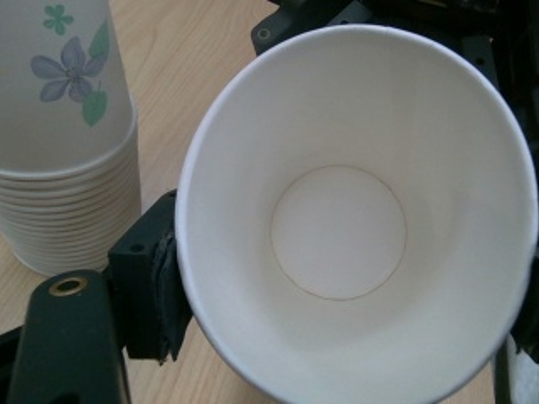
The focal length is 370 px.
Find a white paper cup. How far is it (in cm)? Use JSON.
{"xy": [357, 216], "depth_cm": 12.1}
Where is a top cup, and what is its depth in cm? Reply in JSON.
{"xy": [37, 108], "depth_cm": 12.1}
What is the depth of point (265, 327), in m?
0.086
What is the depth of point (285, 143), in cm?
9.8
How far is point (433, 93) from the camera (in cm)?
8.4
